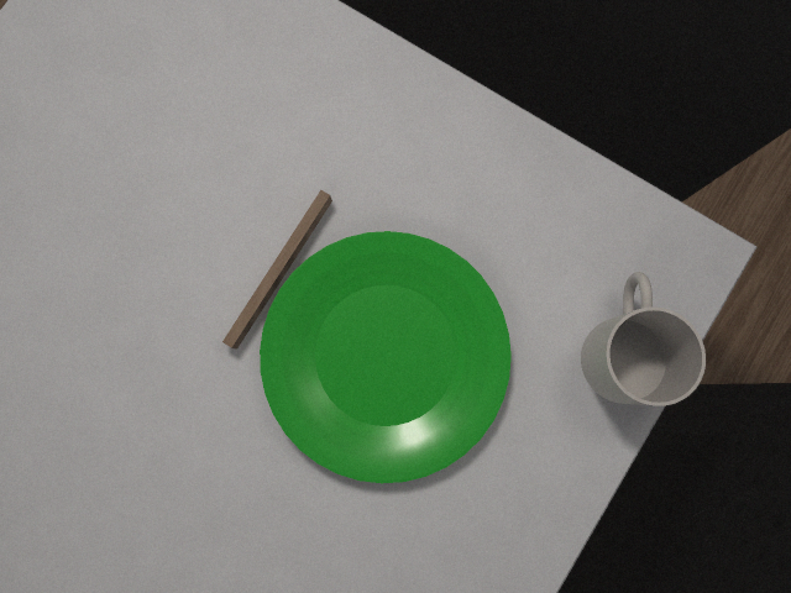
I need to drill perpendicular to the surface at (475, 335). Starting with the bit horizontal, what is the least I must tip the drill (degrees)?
72
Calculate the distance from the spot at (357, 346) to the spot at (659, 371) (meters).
0.291
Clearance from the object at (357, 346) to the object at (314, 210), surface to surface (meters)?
0.008
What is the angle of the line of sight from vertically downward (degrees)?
8
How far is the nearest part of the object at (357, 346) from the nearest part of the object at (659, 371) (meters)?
0.070
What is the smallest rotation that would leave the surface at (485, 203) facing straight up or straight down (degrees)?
0
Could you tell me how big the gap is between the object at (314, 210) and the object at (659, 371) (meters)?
0.286
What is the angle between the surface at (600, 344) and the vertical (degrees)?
0
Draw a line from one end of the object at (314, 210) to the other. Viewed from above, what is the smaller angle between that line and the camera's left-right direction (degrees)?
59
